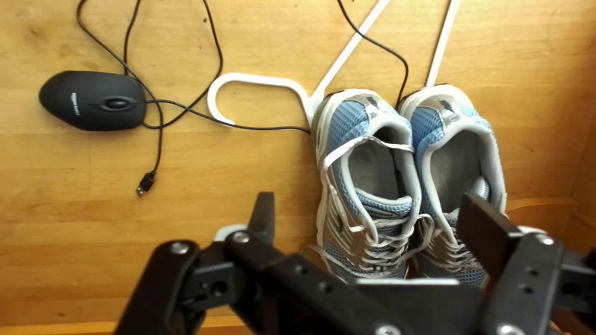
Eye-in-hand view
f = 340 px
black wired mouse visible: Yes.
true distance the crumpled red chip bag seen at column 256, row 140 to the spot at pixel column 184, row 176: Not in view.
camera range to the spot at pixel column 443, row 221: 0.325 meters.
the spot at pixel column 398, row 152 to the spot at pixel column 310, row 94 dist: 0.117 meters.
